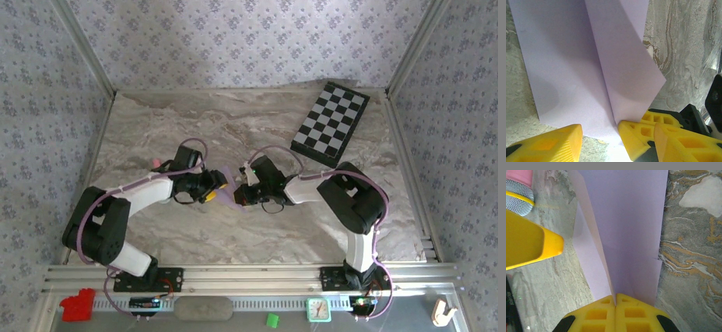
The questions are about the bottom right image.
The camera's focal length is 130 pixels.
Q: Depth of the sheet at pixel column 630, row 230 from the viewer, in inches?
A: The depth is 3.7 inches.
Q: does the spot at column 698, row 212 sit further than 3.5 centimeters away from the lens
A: yes
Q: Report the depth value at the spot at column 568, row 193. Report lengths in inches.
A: The depth is 6.1 inches.
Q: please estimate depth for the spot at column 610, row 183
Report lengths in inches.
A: Roughly 4.3 inches from the viewpoint.
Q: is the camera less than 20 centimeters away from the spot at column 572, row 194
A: yes
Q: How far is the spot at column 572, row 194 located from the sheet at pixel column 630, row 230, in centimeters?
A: approx 9.5 centimeters
